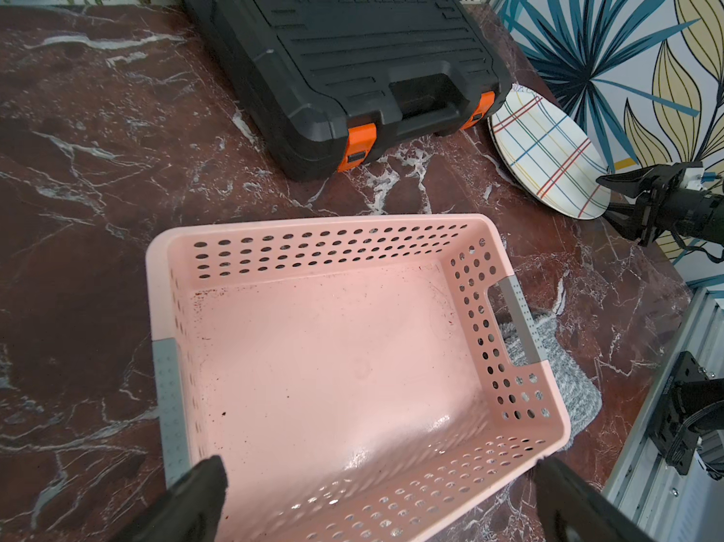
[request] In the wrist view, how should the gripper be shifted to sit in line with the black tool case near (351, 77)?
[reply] left: 2.6 cm and up: 11.8 cm
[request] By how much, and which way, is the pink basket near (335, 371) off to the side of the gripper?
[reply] left: 3.9 cm
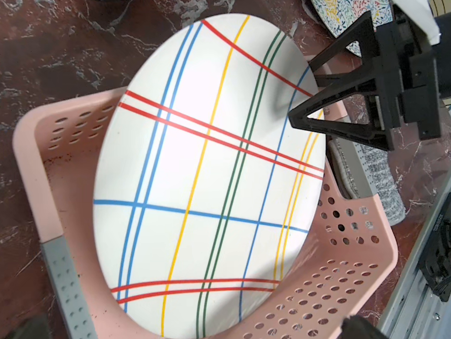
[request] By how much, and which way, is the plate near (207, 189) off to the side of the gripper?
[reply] right: 1.2 cm
